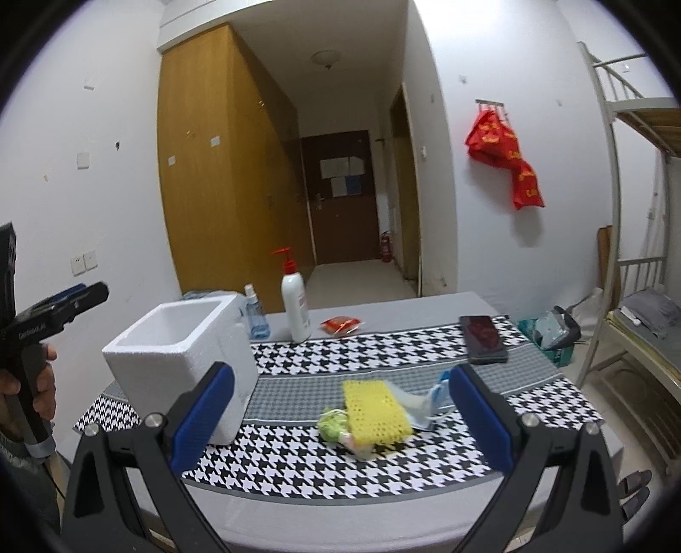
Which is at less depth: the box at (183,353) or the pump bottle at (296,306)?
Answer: box
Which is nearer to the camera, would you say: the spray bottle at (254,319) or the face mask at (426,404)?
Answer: face mask
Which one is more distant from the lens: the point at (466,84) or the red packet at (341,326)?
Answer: point at (466,84)
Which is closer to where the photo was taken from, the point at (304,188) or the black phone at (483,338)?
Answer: black phone at (483,338)
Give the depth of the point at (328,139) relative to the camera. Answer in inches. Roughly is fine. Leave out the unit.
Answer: 139
